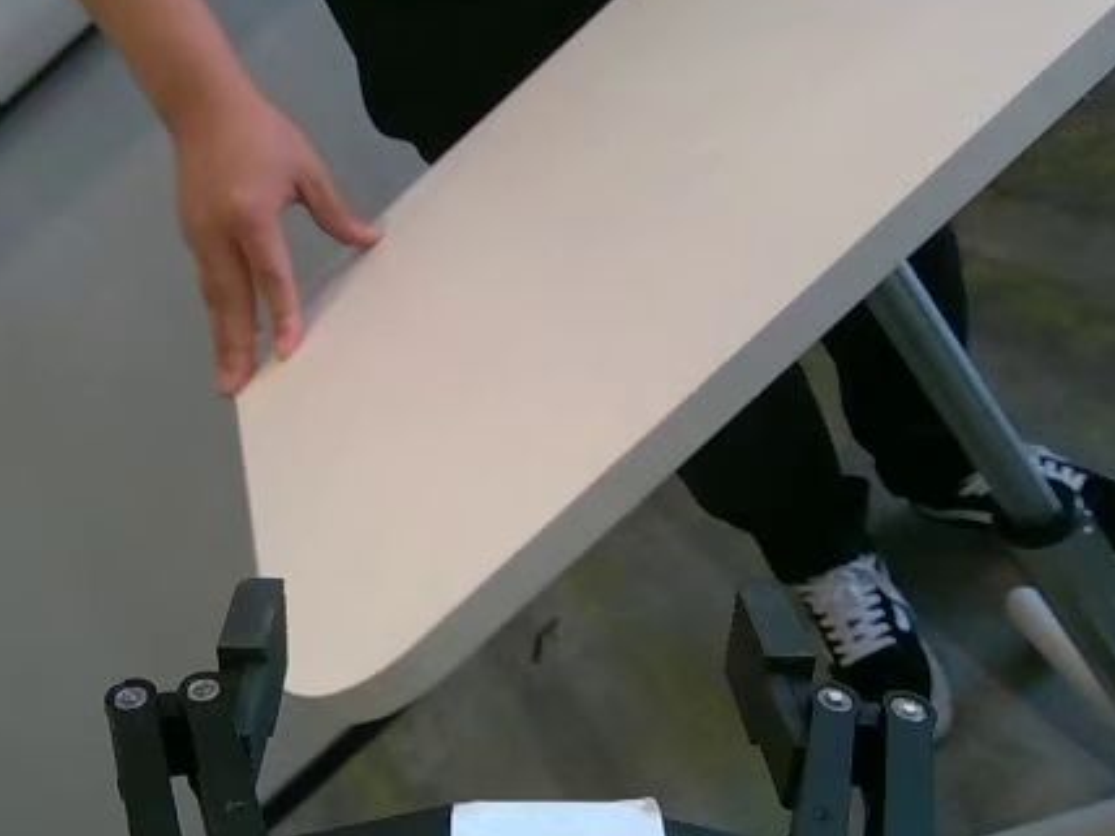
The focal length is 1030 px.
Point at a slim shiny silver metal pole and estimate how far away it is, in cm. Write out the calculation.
Position in the image: (1069, 563)
Opposite edges: (1027, 568), (1091, 527)
Size in the image = sqrt((1091 - 1027)**2 + (568 - 527)**2) = 76 px
Physical size ~ 4.1 cm
Distance from the camera = focal length * physical size / size in the image = 1030 * 4.1 / 76 = 55.6 cm
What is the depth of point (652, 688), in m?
1.271
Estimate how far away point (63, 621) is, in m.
1.379
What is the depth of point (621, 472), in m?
0.290
